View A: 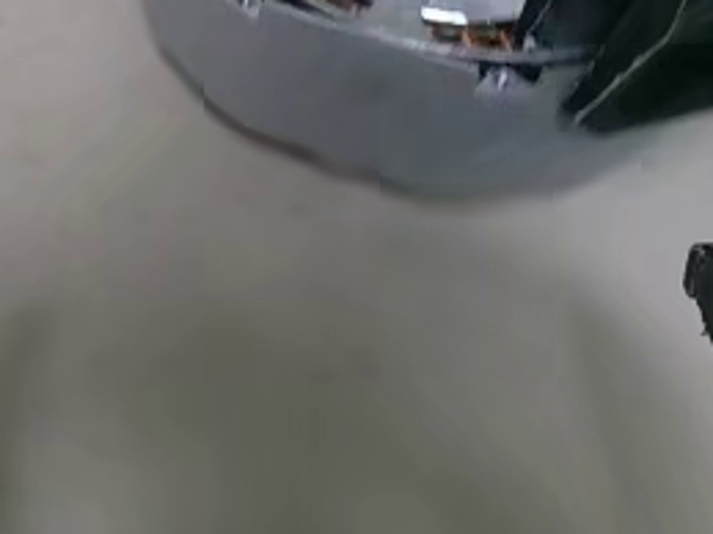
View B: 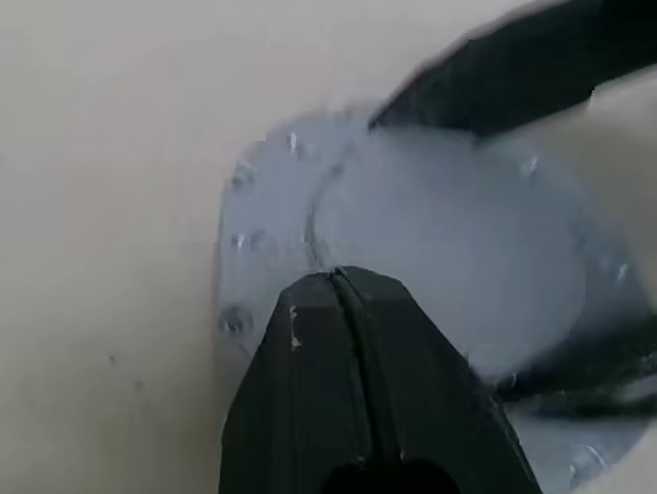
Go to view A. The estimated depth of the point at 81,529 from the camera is 5.2 in.
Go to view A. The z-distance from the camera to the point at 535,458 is 5.9 in.
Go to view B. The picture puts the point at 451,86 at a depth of 5.8 in.
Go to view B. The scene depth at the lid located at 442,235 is 5.2 in.
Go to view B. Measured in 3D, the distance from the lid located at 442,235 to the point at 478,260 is 0.3 in.
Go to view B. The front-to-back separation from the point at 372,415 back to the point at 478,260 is 2.6 in.
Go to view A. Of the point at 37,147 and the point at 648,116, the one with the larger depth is the point at 37,147.
